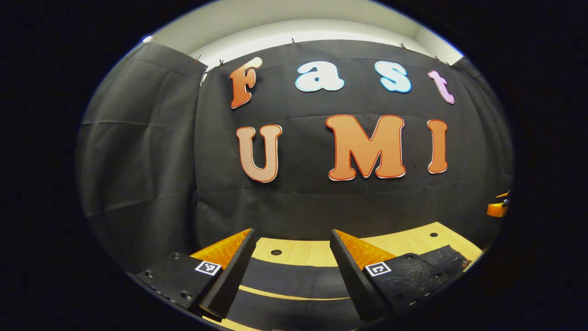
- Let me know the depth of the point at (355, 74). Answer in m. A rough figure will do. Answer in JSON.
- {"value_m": 0.58}
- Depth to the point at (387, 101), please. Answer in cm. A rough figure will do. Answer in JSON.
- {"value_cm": 55}
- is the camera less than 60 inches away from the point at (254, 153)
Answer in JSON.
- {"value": true}
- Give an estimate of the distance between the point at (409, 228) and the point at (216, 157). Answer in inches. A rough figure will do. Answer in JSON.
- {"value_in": 51}
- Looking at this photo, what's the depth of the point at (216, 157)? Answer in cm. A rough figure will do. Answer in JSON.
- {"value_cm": 83}
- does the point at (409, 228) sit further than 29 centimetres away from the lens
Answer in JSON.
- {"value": true}
